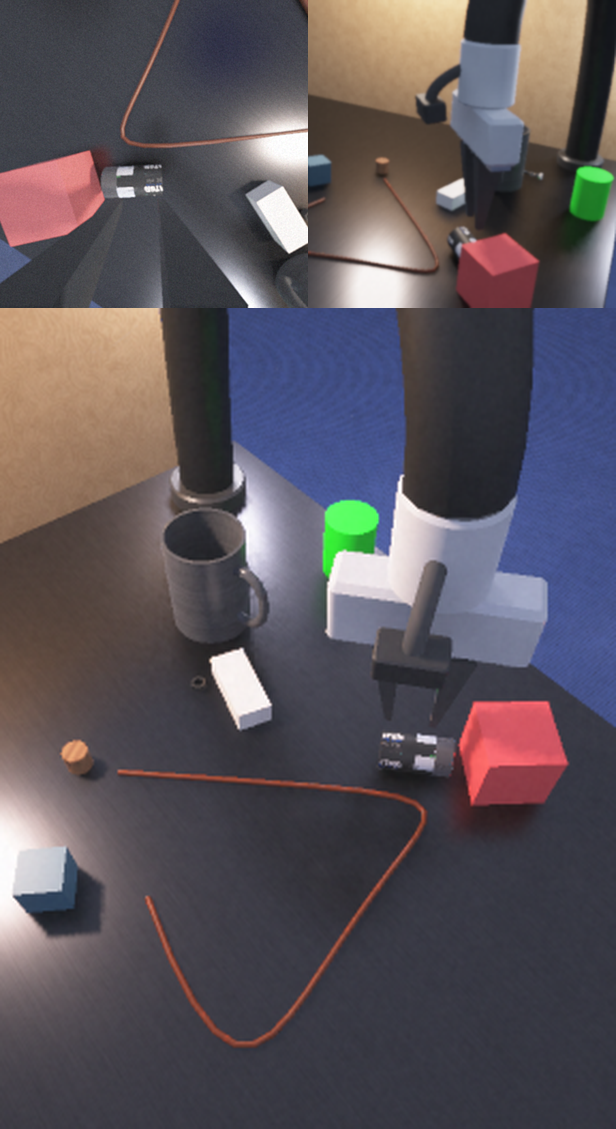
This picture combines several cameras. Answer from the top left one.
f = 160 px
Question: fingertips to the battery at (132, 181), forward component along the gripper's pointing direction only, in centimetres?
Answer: around 1.8 centimetres

